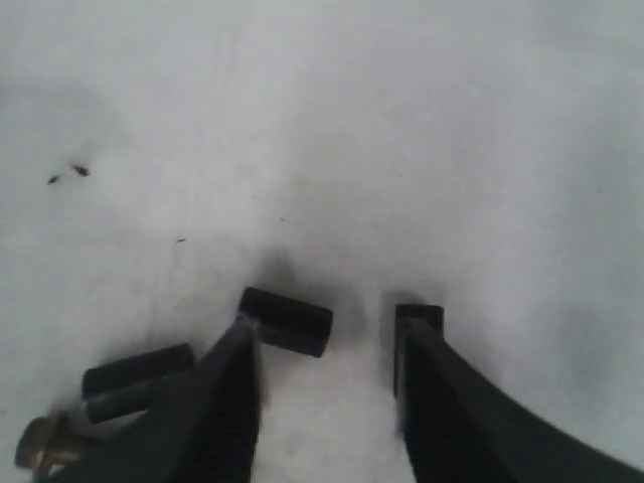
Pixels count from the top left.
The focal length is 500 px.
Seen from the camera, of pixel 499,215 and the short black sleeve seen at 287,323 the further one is pixel 499,215.
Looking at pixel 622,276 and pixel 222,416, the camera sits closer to pixel 222,416.
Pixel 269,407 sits eighteen centimetres from the camera.
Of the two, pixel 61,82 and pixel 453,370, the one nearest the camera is pixel 453,370.
